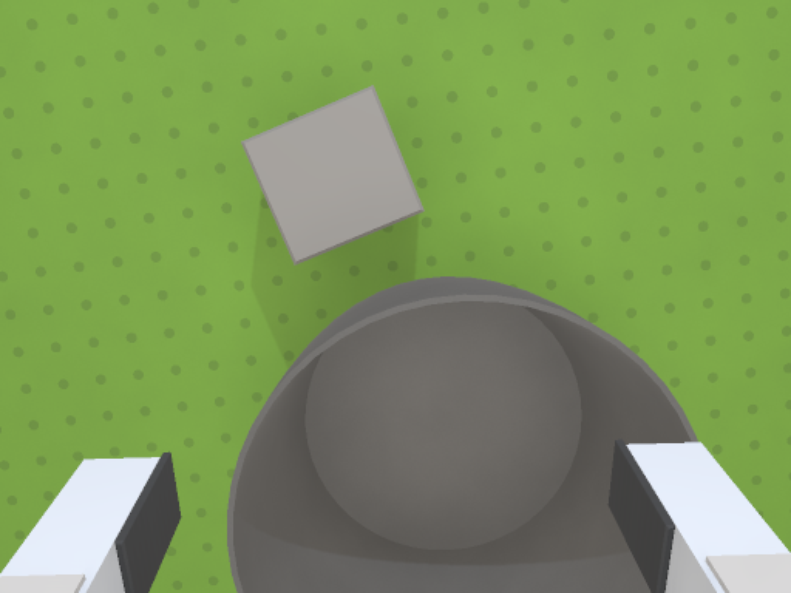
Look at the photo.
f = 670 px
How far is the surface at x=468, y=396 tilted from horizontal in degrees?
0 deg.
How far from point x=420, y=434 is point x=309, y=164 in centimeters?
12 cm.
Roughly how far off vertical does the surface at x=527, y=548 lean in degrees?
8 deg.
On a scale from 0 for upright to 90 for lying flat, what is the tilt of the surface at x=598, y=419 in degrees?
8 deg.
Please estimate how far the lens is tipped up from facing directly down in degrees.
8 deg.
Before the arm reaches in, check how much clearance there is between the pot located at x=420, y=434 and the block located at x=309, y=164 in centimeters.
2 cm.
